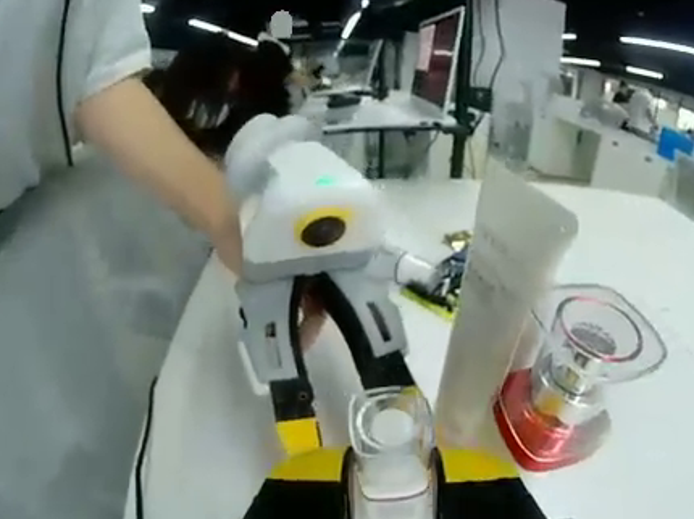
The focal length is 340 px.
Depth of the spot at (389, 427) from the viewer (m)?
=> 0.098 m.
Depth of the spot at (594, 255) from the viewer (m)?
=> 0.422 m.
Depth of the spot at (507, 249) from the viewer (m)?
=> 0.111 m.
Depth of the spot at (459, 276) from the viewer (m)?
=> 0.380 m.
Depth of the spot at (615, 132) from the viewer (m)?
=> 2.301 m.
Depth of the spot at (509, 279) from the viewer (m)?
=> 0.109 m.
